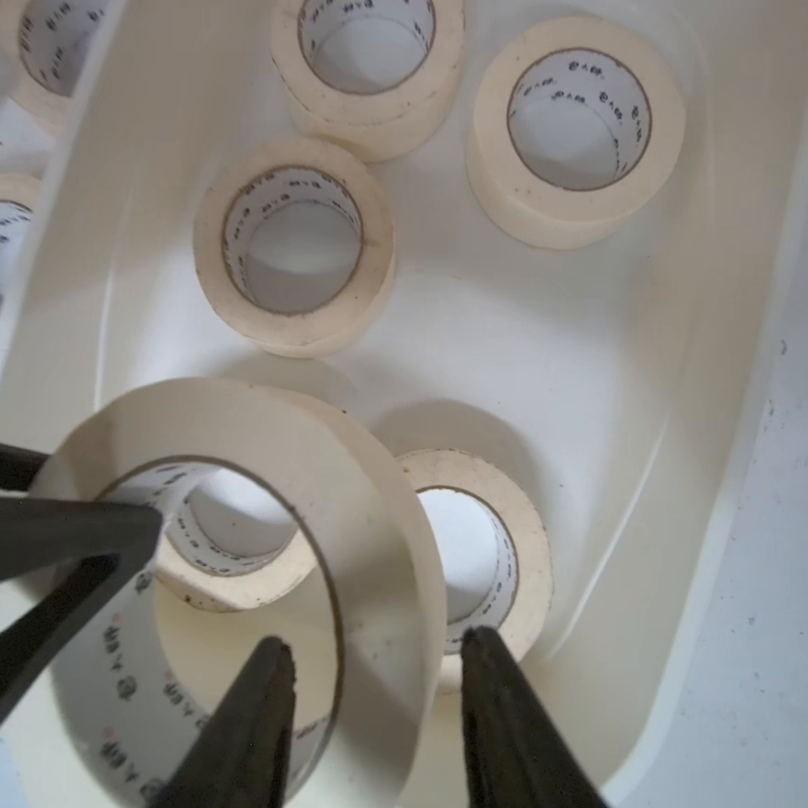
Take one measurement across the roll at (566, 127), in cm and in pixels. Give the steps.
Actual size ~ 11.7 cm
Edges: (500, 53), (638, 208)
Size in pixels = sqrt((638 - 500)**2 + (208 - 53)**2) = 208 px
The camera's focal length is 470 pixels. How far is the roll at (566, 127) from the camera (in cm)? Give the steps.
Distance from the camera = focal length * actual size / size in pixels = 470 * 11.7 / 208 = 26.4 cm
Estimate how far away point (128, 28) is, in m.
0.231
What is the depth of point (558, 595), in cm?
27.6
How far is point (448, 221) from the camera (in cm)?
30.5
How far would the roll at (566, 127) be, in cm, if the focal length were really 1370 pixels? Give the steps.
Distance from the camera = focal length * actual size / size in pixels = 1370 * 11.7 / 208 = 77.1 cm
